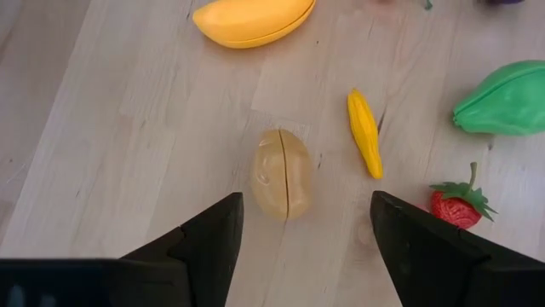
the point at (x=286, y=24) z-depth: 187 millimetres
the point at (x=402, y=139) z-depth: 205 millimetres
the point at (x=482, y=20) z-depth: 219 millimetres
the point at (x=249, y=234) z-depth: 191 millimetres
the point at (x=88, y=170) z-depth: 187 millimetres
the point at (x=398, y=51) z-depth: 212 millimetres
